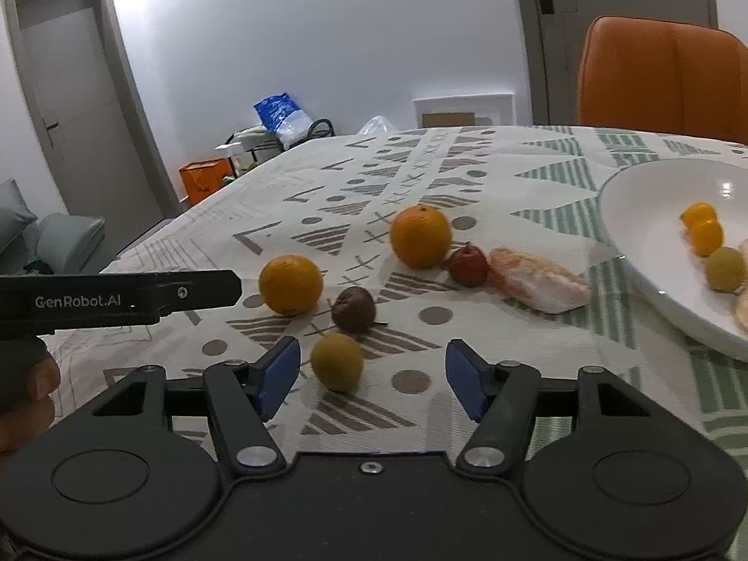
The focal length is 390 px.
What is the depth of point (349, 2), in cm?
154.6
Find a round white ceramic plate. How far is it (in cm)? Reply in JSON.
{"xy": [644, 198], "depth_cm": 21.8}
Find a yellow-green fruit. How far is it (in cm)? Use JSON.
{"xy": [335, 360], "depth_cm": 17.3}
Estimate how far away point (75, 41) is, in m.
1.740
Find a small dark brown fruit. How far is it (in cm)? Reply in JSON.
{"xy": [353, 311], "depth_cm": 20.3}
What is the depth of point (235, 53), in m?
1.937
